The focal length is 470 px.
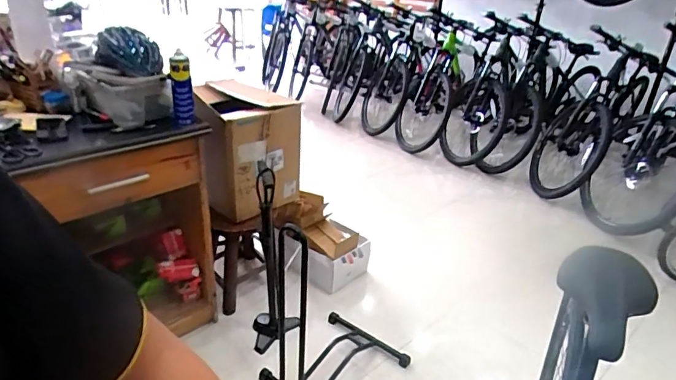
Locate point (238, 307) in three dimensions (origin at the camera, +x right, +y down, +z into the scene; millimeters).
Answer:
(-463, 549, 2204)

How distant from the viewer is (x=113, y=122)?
156.0cm

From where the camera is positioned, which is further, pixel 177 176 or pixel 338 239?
pixel 338 239

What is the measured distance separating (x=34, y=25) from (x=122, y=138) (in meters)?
0.51

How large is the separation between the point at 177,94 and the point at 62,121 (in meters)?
0.40

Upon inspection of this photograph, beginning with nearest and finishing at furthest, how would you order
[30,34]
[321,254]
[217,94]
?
[30,34]
[217,94]
[321,254]

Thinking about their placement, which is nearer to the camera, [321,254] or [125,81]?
[125,81]

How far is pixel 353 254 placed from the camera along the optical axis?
231.3 centimetres

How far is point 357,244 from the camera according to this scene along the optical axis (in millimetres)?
2254

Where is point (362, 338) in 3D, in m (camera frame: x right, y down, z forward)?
(0.102, 0.608, 1.937)

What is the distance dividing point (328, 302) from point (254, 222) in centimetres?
51.0

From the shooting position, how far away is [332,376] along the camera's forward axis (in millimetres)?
1799

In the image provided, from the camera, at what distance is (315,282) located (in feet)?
7.40

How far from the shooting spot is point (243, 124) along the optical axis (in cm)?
179.1

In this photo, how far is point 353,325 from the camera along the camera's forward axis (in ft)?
6.63

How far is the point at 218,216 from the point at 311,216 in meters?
0.51

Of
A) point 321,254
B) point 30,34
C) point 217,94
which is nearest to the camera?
point 30,34

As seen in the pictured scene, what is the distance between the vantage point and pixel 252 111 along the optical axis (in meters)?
1.90

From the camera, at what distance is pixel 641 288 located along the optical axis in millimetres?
755

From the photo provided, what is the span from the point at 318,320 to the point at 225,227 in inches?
22.15

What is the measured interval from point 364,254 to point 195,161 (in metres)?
1.06

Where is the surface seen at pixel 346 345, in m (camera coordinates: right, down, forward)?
(0.036, 0.628, 1.905)
